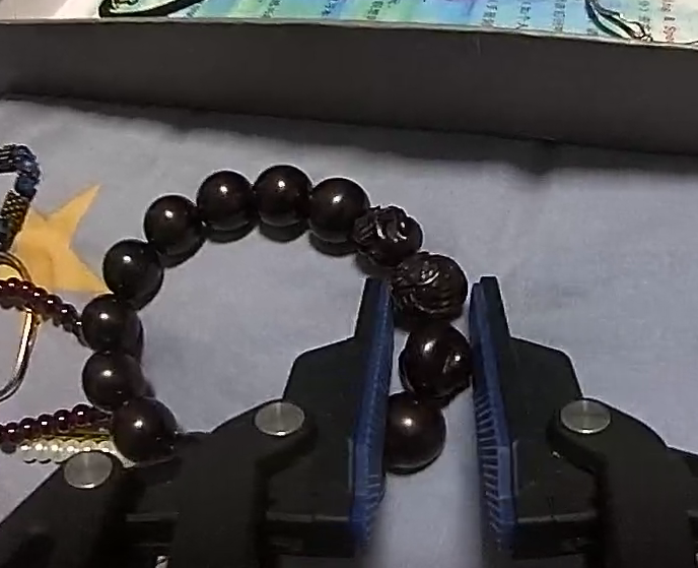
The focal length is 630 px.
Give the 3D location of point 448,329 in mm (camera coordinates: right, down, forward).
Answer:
(19, 9, 120)

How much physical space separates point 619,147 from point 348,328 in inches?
2.90

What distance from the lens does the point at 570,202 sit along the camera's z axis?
5.13 inches

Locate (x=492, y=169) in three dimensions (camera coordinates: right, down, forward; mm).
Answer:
(33, -26, 139)

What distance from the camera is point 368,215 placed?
0.441ft

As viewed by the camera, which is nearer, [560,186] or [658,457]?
[658,457]

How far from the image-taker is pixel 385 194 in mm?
143

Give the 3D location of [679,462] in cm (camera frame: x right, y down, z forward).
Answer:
(4.0, 2.5, 7.0)

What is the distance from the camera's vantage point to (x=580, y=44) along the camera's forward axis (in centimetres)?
10.9

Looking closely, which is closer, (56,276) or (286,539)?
(286,539)

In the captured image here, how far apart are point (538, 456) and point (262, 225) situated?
0.091m

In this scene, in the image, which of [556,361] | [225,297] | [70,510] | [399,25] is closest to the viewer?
[70,510]

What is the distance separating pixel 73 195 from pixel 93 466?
0.368 feet

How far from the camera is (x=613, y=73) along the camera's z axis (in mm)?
113

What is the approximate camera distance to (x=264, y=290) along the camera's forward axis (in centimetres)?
14.0

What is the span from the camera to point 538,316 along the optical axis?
12.1 cm

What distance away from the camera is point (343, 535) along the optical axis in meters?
0.071

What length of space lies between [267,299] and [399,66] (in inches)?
2.33

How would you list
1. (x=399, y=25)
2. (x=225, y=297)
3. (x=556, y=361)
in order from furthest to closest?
(x=225, y=297) → (x=399, y=25) → (x=556, y=361)

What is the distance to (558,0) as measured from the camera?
0.162 m

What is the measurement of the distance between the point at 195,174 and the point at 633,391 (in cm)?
11.7

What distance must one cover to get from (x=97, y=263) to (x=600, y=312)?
0.401ft
